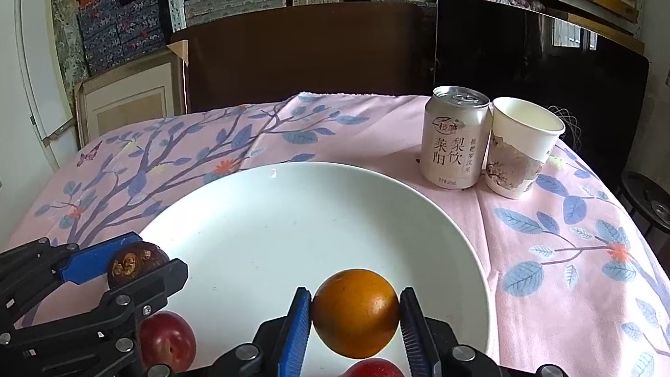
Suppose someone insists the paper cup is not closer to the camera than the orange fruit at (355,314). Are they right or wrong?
right
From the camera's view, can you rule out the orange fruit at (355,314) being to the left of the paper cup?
no
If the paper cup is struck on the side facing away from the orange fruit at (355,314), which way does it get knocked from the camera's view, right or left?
left
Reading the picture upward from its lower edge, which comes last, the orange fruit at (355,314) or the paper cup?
the paper cup
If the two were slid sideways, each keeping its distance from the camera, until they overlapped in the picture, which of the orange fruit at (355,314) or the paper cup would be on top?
the orange fruit
